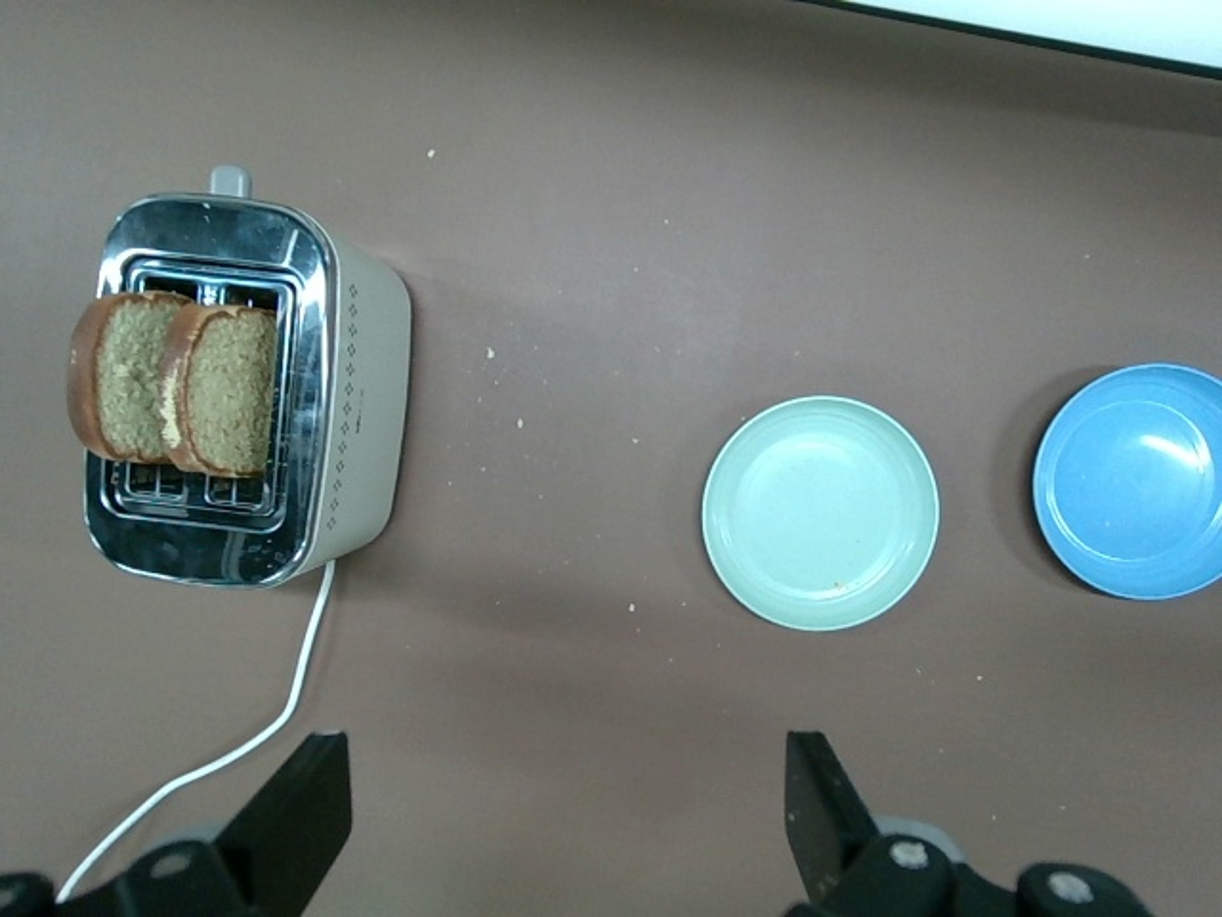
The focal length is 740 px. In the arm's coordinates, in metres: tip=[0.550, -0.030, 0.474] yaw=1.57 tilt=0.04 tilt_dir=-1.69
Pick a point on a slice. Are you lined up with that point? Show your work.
Slice: pixel (218, 362)
Spot straight below the gripper: (626, 491)
Offset right in the picture ≈ -0.238 m
Offset up in the picture ≈ 0.107 m
Picture right, in the arm's axes = (cos(yaw), sin(yaw)) = (cos(1.57), sin(1.57)) = (0.001, 1.000)
Picture up, in the arm's axes = (-sin(yaw), cos(yaw)) = (-1.000, 0.001)
Move = offset right × picture right + offset up × picture up = -0.238 × (0.001, 1.000) + 0.107 × (-1.000, 0.001) = (-0.107, -0.238) m
New position = tip + move = (0.550, -0.030) + (-0.107, -0.238) = (0.443, -0.268) m
Length of the move = √((-0.107)² + (-0.238)²) = 0.261 m
Lined up (within 0.02 m)? 0.261 ≥ 0.02, so no
